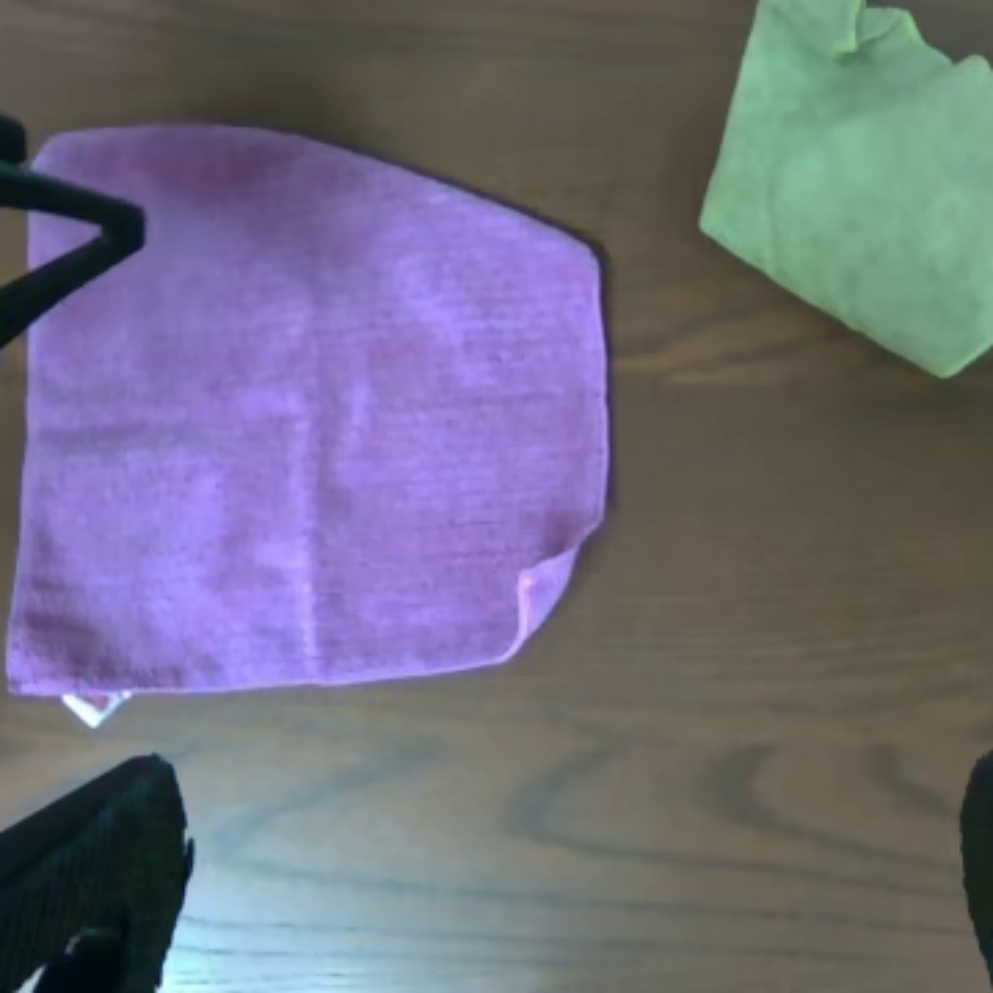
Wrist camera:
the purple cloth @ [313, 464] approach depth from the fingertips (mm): 337
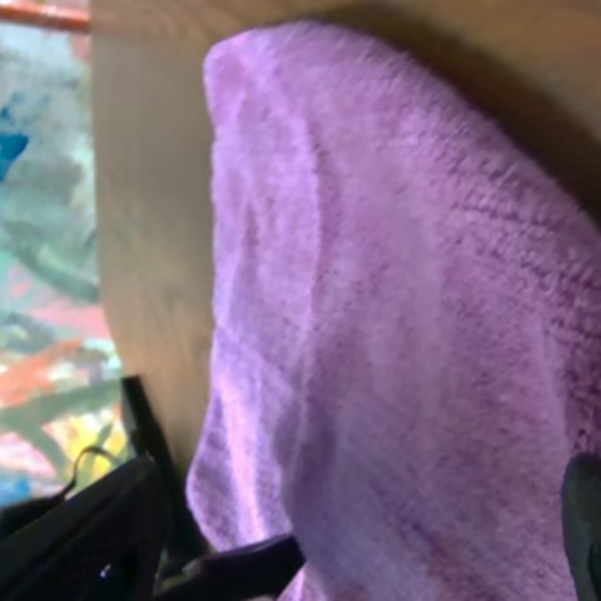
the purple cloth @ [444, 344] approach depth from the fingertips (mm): 64
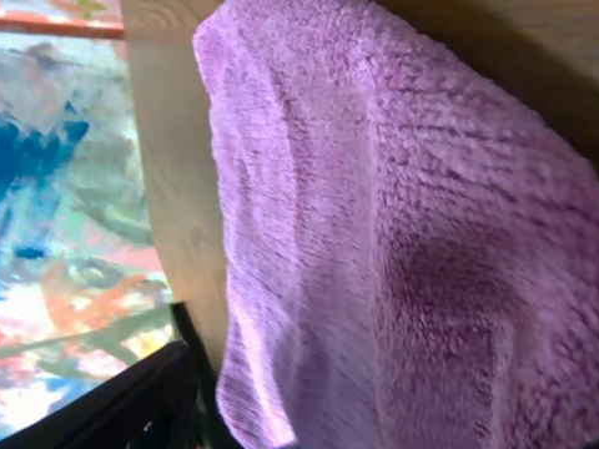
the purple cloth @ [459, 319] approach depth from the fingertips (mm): 9
